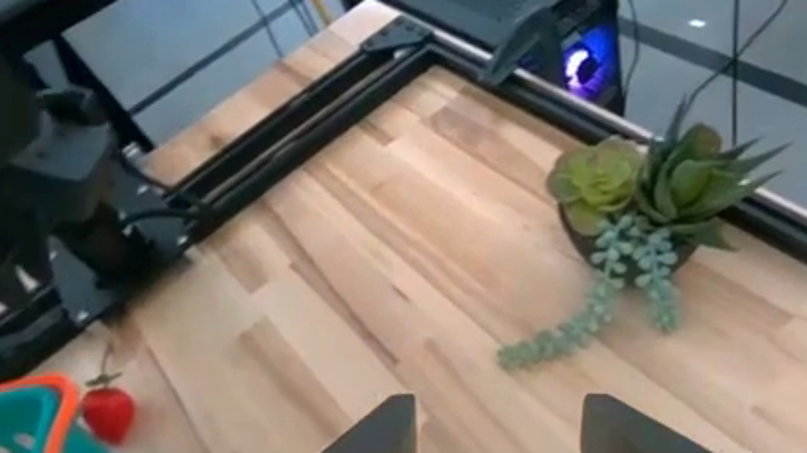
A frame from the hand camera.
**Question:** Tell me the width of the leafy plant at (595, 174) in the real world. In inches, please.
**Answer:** 2.4in

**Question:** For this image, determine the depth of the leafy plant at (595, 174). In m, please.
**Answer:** 0.414m

